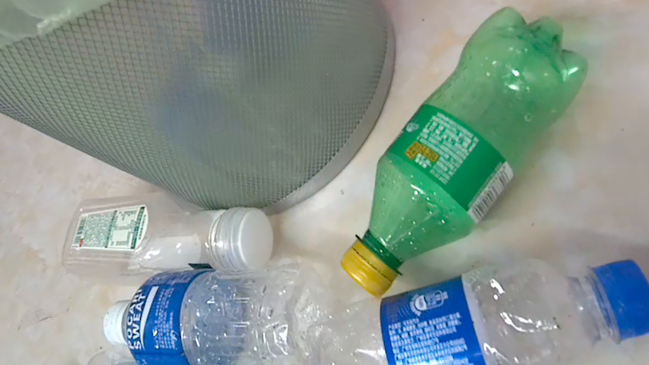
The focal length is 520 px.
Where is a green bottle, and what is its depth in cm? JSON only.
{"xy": [473, 129], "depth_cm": 25.7}
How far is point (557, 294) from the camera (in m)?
0.22
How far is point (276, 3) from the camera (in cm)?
25.5
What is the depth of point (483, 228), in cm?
29.3
